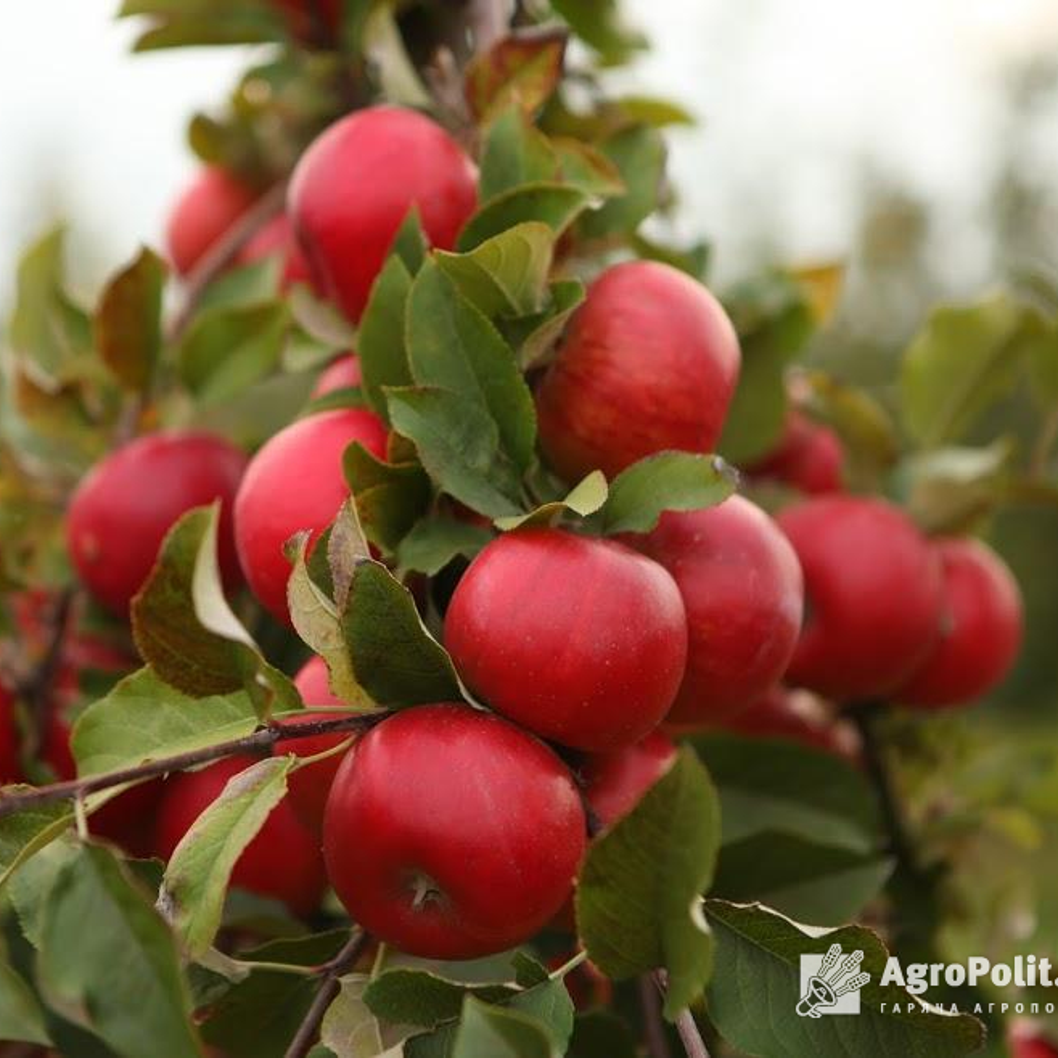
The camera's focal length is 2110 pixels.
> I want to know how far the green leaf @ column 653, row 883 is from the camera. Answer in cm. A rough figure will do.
Estimated at 51 cm.
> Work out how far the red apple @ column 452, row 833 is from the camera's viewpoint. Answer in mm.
Maybe 532 mm.
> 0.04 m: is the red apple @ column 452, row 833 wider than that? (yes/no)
Yes
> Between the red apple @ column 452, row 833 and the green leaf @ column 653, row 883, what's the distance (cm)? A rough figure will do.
Close to 5 cm.
